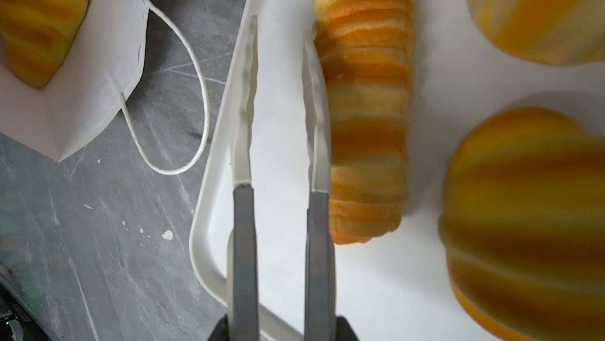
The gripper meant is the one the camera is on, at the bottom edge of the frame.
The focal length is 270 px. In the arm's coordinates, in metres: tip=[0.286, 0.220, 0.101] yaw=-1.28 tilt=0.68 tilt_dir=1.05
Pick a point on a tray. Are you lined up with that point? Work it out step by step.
Tray: pixel (379, 276)
Where the gripper would land, going straight down: (278, 330)
Error right in the image ≈ 0.020 m
Error up in the image ≈ -0.006 m (as if seen from straight overhead; perspective puts the point's pixel above the landing spot)
Image right, in the arm's axes = (cos(yaw), sin(yaw)) = (cos(-1.28), sin(-1.28)) = (0.287, -0.958)
Image up, in the arm's axes = (-sin(yaw), cos(yaw)) = (0.958, 0.287)
Move = error right × image right + error up × image up = 0.020 × (0.287, -0.958) + (-0.006) × (0.958, 0.287) = (0.000, -0.021) m
Goal = tip + move = (0.286, 0.220) + (0.000, -0.021) = (0.286, 0.199) m
Distance to move = √(0.000² + (-0.021)²) = 0.021 m
Lined up (within 0.02 m)? 0.021 ≥ 0.02, so no
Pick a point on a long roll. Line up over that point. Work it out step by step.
Long roll: pixel (365, 107)
Where the gripper would land, going straight down: (278, 330)
Error right in the image ≈ 0.020 m
Error up in the image ≈ 0.078 m
Image right, in the arm's axes = (cos(yaw), sin(yaw)) = (cos(-1.28), sin(-1.28)) = (0.287, -0.958)
Image up, in the arm's axes = (-sin(yaw), cos(yaw)) = (0.958, 0.287)
Move = error right × image right + error up × image up = 0.020 × (0.287, -0.958) + 0.078 × (0.958, 0.287) = (0.080, 0.003) m
Goal = tip + move = (0.286, 0.220) + (0.080, 0.003) = (0.366, 0.223) m
Distance to move = √(0.080² + 0.003²) = 0.080 m
Lined up already (within 0.02 m)? 0.080 ≥ 0.02, so no
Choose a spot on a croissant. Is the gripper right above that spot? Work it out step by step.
Croissant: pixel (35, 9)
Where the gripper would land, going straight down: (278, 330)
Error right in the image ≈ -0.236 m
Error up in the image ≈ 0.177 m
Image right, in the arm's axes = (cos(yaw), sin(yaw)) = (cos(-1.28), sin(-1.28)) = (0.287, -0.958)
Image up, in the arm's axes = (-sin(yaw), cos(yaw)) = (0.958, 0.287)
Move = error right × image right + error up × image up = -0.236 × (0.287, -0.958) + 0.177 × (0.958, 0.287) = (0.102, 0.277) m
Goal = tip + move = (0.286, 0.220) + (0.102, 0.277) = (0.388, 0.497) m
Distance to move = √(0.102² + 0.277²) = 0.295 m
Lined up (within 0.02 m)? 0.295 ≥ 0.02, so no
